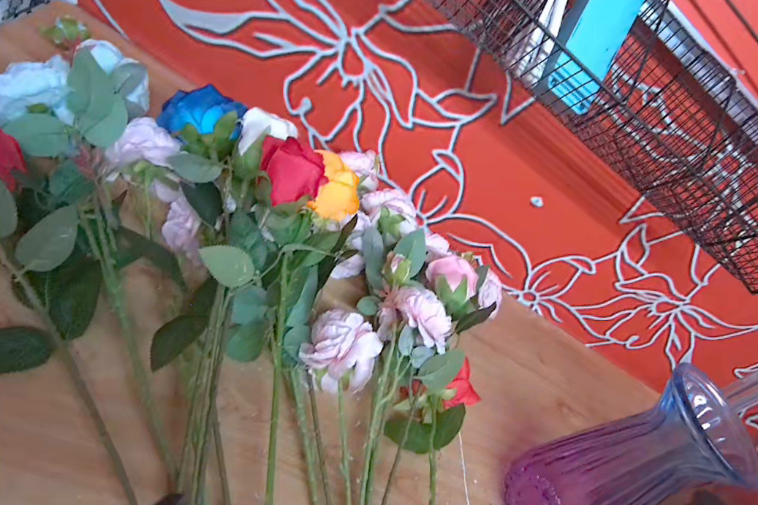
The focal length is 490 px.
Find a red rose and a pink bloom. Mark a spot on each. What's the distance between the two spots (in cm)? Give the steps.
Red rose: at (294, 166), depth ≈ 38.8 cm
Pink bloom: at (343, 349), depth ≈ 41.4 cm
Difference across the image ≈ 14.5 cm
Depth difference = 41.4 − 38.8 = 2.6 cm
Straight-line distance = √(difference across the image² + depth difference²) = √(14.5² + 2.6²) = 14.7 cm
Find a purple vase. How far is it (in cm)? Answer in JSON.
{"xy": [586, 483], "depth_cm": 43.4}
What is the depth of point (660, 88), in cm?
57.8
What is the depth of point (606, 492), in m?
0.43
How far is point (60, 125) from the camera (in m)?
0.38
